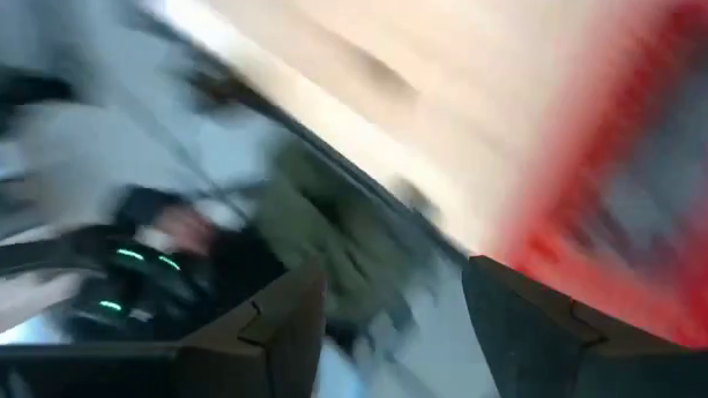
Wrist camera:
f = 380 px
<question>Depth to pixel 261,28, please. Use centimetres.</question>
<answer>31.5 centimetres or so.</answer>
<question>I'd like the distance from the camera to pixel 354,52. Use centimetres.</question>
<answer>About 27.2 centimetres from the camera.</answer>
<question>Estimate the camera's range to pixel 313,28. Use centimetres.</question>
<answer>28.4 centimetres from the camera.</answer>
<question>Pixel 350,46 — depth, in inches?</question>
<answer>Around 10.7 inches.</answer>
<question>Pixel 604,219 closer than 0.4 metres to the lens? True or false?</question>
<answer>true</answer>
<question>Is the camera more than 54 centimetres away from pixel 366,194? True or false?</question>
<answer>false</answer>
